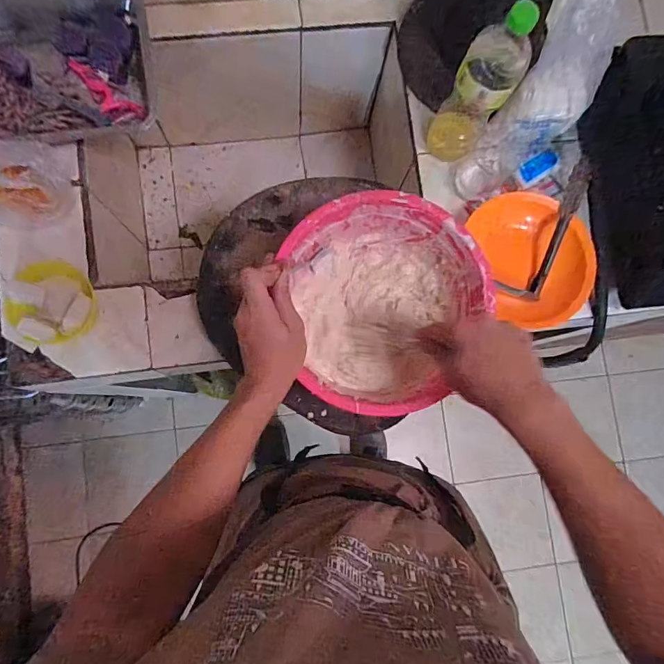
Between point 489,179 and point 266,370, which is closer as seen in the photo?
point 266,370

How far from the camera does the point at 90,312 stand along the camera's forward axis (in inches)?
23.72

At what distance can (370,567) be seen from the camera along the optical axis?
0.982ft

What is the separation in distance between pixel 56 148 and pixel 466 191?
63.3cm

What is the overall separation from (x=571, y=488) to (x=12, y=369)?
0.731m

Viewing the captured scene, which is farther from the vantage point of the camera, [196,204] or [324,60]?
[196,204]

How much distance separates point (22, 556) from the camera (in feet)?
3.835

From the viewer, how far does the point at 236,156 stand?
977 millimetres

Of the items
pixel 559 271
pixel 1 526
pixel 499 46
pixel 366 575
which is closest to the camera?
pixel 366 575

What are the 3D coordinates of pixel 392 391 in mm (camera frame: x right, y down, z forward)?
(78, 78, 547)

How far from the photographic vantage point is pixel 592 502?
0.339 m

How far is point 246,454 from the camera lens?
416mm

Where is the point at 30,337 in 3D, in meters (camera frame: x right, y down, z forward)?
(-0.416, 0.008, 0.567)

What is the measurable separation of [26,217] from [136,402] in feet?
2.720

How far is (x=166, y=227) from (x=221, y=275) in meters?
0.441

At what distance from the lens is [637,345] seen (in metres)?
1.417

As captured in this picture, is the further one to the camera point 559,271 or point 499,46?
point 559,271

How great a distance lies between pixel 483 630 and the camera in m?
0.255

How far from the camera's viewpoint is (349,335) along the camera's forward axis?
1.880 ft

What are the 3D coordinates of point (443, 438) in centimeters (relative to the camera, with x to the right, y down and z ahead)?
(36.6, 35.5, 139.7)

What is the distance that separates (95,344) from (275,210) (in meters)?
0.332

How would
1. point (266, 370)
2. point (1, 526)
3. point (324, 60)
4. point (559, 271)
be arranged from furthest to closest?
point (1, 526) > point (324, 60) > point (559, 271) > point (266, 370)

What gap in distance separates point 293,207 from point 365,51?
0.377 m
